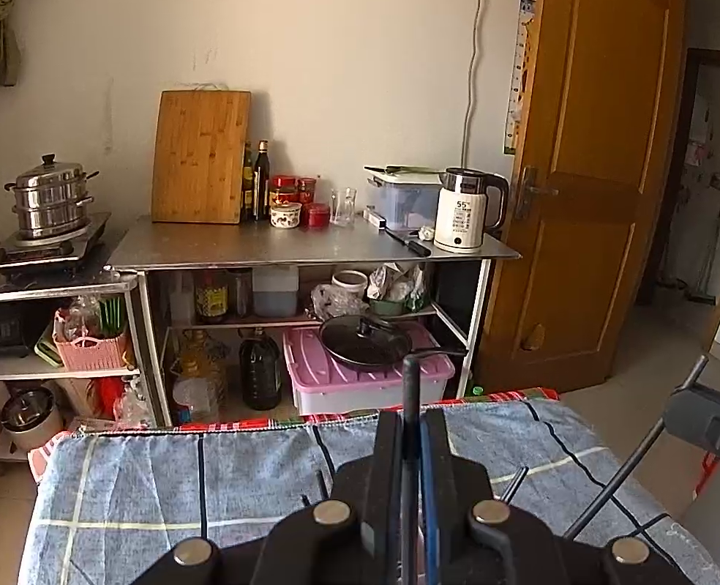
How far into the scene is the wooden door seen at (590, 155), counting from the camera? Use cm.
around 139.5 centimetres
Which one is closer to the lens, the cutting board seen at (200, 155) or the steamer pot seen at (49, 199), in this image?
the steamer pot
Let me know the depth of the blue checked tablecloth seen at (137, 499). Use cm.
around 44.0 centimetres
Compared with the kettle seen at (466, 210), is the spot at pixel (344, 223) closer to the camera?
no
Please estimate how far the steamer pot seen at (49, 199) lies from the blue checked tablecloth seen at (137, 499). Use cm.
around 96.8 centimetres
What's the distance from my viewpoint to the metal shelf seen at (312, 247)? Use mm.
around 1273 millimetres
